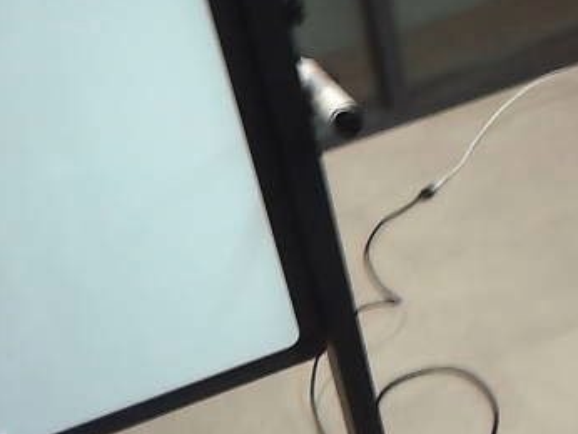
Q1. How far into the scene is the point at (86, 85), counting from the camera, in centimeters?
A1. Roughly 38.2 cm from the viewpoint.

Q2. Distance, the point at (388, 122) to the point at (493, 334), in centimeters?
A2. The distance is about 86.1 cm.

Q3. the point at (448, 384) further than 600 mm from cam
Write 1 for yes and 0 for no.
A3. 1

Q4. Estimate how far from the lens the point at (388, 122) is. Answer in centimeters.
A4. Approximately 213.1 cm.

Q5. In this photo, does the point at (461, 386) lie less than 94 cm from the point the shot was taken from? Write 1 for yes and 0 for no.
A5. 0

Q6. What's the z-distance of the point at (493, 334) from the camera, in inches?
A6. Close to 56.2 in.

